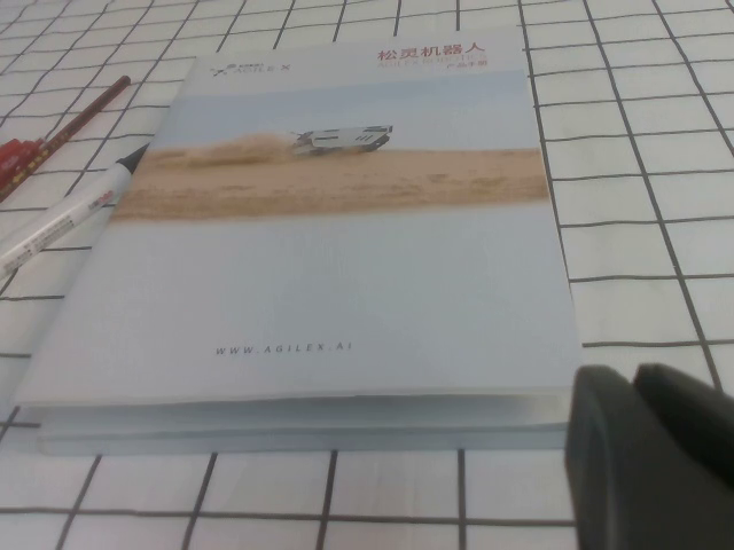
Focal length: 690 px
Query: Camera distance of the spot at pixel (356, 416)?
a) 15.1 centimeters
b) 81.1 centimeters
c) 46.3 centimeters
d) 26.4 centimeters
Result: d)
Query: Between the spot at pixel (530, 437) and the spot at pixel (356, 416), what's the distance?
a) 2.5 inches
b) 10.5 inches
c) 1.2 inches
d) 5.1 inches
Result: a)
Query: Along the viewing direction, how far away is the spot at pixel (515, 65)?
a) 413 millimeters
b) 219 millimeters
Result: a)
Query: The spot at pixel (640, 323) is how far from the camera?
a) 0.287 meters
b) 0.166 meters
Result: a)
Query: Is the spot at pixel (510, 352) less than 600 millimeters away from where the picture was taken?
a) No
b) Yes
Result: b)
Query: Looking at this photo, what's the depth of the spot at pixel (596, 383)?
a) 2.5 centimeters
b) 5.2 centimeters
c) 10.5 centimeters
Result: c)
